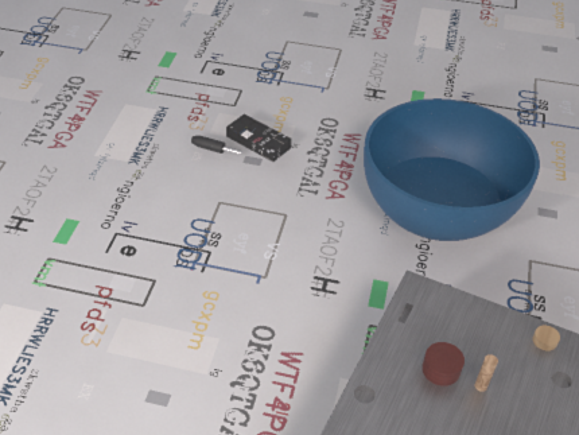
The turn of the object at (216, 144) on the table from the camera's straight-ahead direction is 71 deg.
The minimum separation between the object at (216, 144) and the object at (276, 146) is 1.1 cm.
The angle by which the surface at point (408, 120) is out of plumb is 9 deg.
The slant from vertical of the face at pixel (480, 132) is 13 deg.
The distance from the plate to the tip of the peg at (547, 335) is 0.6 cm.
